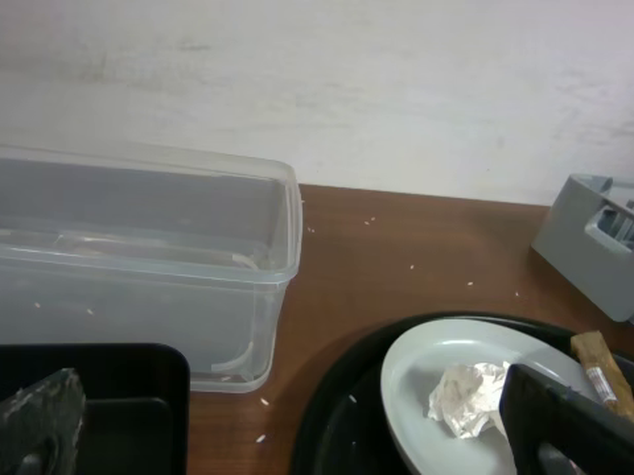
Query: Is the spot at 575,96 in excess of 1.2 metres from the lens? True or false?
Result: false
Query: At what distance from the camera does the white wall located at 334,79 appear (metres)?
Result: 0.57
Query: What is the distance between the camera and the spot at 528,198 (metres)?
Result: 0.72
